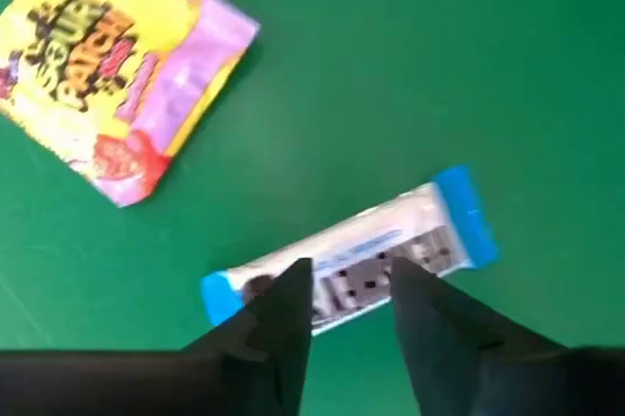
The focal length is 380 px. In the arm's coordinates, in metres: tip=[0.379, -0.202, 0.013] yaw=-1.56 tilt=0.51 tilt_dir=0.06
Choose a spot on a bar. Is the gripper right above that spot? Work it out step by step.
Bar: at (347, 265)
Spot straight below the gripper: (355, 276)
Error right in the picture: about -0.003 m
Error up in the picture: about 0.004 m
Picture right, in the arm's axes = (cos(yaw), sin(yaw)) = (cos(-1.56), sin(-1.56)) = (0.011, -1.000)
Picture up, in the arm's axes = (-sin(yaw), cos(yaw)) = (1.000, 0.011)
Move = error right * picture right + error up * picture up = -0.003 * (0.011, -1.000) + 0.004 * (1.000, 0.011) = (0.004, 0.003) m
Goal = tip + move = (0.379, -0.202) + (0.004, 0.003) = (0.383, -0.199) m
Distance to move = sqrt(0.004^2 + 0.003^2) = 0.005 m
Lined up (within 0.02 m)? 0.005 < 0.02, so yes
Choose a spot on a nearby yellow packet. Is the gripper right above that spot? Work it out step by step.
Nearby yellow packet: at (111, 86)
Spot straight below the gripper: (355, 276)
Error right in the picture: about -0.083 m
Error up in the picture: about 0.065 m
Picture right, in the arm's axes = (cos(yaw), sin(yaw)) = (cos(-1.56), sin(-1.56)) = (0.011, -1.000)
Picture up, in the arm's axes = (-sin(yaw), cos(yaw)) = (1.000, 0.011)
Move = error right * picture right + error up * picture up = -0.083 * (0.011, -1.000) + 0.065 * (1.000, 0.011) = (0.064, 0.084) m
Goal = tip + move = (0.379, -0.202) + (0.064, 0.084) = (0.443, -0.118) m
Distance to move = sqrt(0.064^2 + 0.084^2) = 0.106 m
Lined up (within 0.02 m)? 0.106 >= 0.02, so no
